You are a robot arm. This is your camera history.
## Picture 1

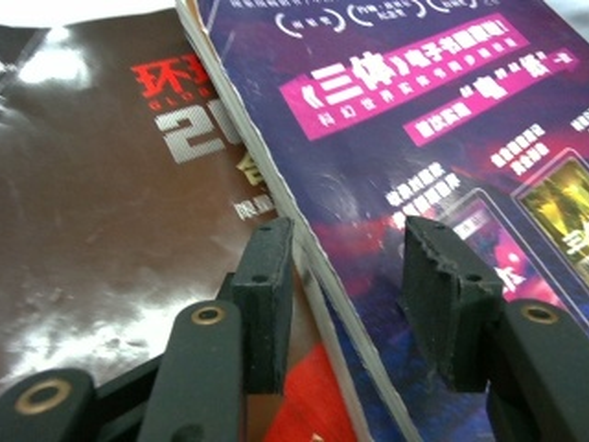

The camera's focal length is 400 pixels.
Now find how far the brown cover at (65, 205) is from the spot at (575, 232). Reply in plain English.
Just about 15.7 centimeters.
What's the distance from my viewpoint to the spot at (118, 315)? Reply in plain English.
It's about 11.3 centimeters away.
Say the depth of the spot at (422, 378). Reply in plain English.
It's about 8.9 centimeters away.
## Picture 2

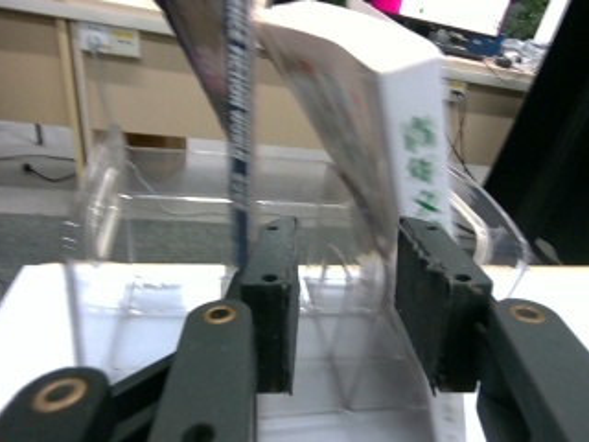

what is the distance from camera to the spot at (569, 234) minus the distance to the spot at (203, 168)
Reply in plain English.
109.1 centimeters behind.
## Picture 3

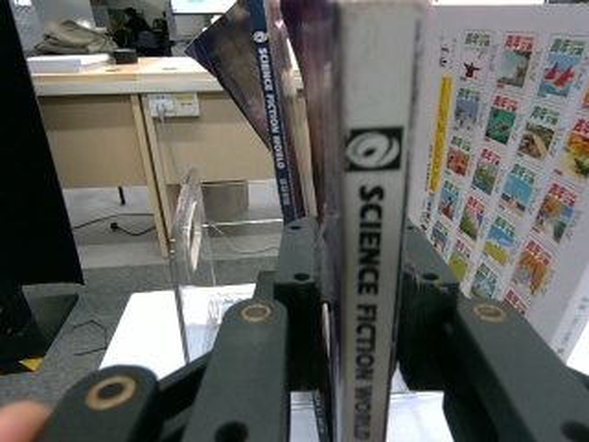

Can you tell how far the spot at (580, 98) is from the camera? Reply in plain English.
Estimated at 19.7 centimeters.
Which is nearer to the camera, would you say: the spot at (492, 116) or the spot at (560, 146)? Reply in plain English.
The nearer one is the spot at (560, 146).
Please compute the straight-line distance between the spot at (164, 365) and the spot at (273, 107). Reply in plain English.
~26.7 centimeters
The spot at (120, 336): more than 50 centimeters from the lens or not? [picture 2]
No.
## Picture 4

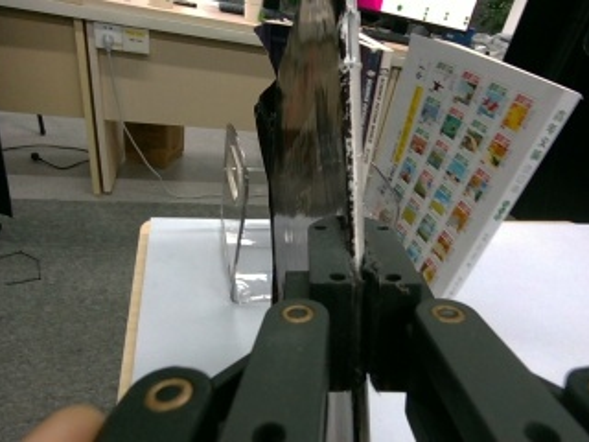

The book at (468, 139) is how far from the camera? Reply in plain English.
The camera is 38.6 centimeters from the book at (468, 139).
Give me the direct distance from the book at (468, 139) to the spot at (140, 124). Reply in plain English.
That's roughly 175.8 centimeters.
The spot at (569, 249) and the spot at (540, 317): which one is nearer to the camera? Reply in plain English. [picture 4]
The spot at (540, 317), it seems.
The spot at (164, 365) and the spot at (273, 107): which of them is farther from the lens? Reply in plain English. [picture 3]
That would be the spot at (164, 365).
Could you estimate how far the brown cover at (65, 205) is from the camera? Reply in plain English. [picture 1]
Close to 12.6 centimeters.
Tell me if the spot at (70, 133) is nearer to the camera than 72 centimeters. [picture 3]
No.
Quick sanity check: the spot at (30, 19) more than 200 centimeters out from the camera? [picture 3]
Yes.
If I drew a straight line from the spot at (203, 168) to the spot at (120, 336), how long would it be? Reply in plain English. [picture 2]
approx 13.8 centimeters
